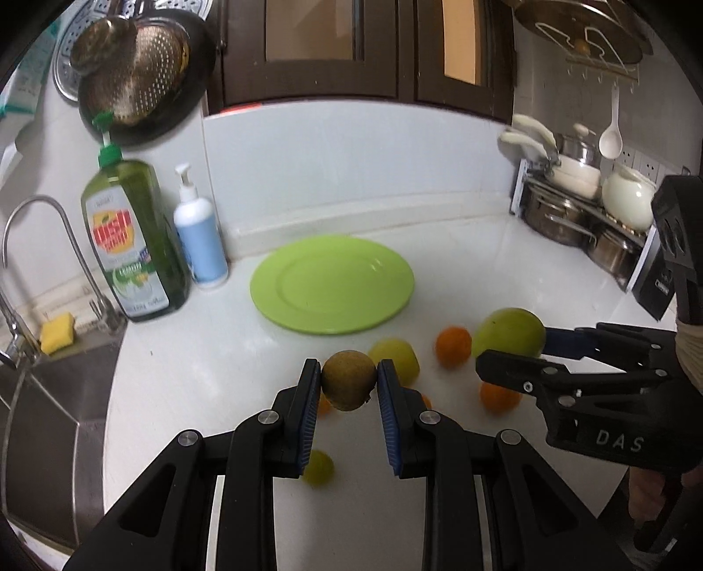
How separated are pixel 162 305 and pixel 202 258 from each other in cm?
9.0

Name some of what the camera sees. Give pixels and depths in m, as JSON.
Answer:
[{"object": "counter", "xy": [198, 360], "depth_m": 0.270}, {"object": "brownish fruit", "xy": [349, 380], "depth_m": 0.112}]

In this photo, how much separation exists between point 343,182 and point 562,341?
42.4 cm

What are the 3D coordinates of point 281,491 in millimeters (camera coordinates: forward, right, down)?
(168, -53, 152)

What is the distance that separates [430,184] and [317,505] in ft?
1.89

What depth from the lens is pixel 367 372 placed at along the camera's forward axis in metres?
0.11

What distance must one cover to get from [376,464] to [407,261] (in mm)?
321

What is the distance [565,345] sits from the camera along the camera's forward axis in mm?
132

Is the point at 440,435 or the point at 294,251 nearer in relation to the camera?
the point at 440,435

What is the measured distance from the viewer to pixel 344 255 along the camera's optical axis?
0.43 metres

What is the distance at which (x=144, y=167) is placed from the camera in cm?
24.1

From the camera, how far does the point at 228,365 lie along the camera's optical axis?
26.7 centimetres

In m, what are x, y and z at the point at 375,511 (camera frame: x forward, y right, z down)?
(0.156, 0.021, 0.161)

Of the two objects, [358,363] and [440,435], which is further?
[358,363]

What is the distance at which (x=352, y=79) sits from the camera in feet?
1.28

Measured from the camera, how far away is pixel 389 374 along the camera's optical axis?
0.11m

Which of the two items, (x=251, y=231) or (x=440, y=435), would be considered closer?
(x=440, y=435)

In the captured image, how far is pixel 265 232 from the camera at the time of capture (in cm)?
44.0
